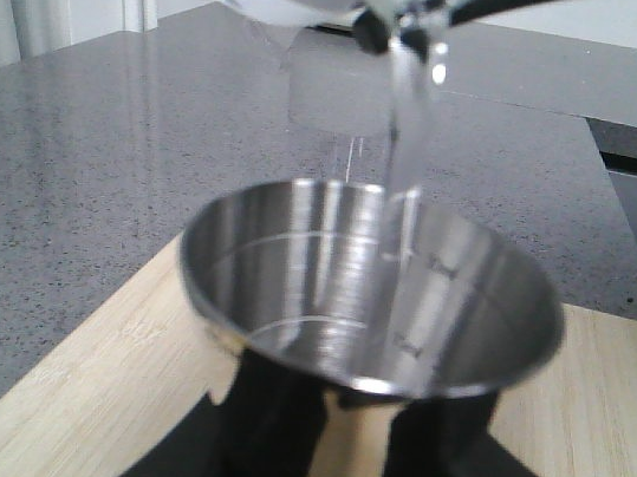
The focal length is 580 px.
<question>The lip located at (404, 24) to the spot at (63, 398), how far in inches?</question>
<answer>About 8.3 inches.</answer>
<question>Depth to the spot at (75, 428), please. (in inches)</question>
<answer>About 8.8 inches.</answer>
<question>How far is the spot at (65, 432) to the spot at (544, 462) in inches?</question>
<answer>About 7.3 inches.</answer>
